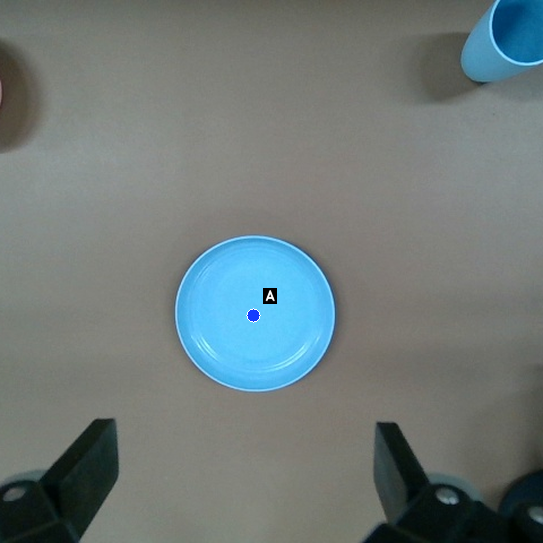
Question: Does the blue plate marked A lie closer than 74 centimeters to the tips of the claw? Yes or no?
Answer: Yes

